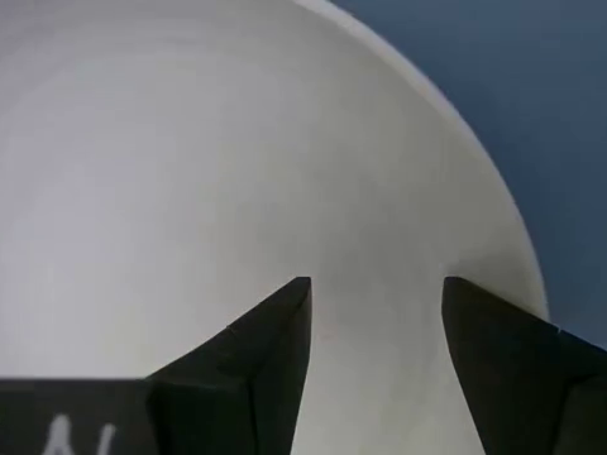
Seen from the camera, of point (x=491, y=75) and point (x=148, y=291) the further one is point (x=148, y=291).
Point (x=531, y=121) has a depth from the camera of 94 mm.
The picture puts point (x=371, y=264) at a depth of 114 mm.
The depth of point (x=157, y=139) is 125 mm.
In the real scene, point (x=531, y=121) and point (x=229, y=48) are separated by 80 mm, point to point.
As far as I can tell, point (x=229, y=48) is 112 mm from the camera.
